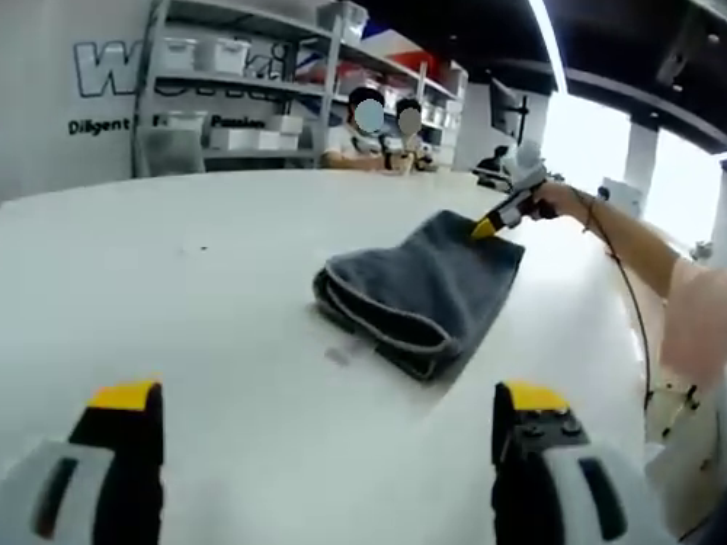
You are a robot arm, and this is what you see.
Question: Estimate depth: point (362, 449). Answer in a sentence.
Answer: Point (362, 449) sits about 18.2 centimetres away.

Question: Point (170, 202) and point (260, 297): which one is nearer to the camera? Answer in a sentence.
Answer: I'd say point (260, 297).

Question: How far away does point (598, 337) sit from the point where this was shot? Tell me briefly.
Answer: Maybe 34.7 centimetres.

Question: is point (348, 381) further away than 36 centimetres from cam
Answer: no

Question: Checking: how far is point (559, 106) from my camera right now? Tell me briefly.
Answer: Somewhere near 410.7 centimetres.

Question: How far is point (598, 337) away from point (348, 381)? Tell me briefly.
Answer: Roughly 37.6 centimetres in a straight line.

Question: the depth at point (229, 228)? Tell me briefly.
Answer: 47.7 centimetres or so.

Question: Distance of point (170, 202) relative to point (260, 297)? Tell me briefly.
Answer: Estimated: 41.6 centimetres.

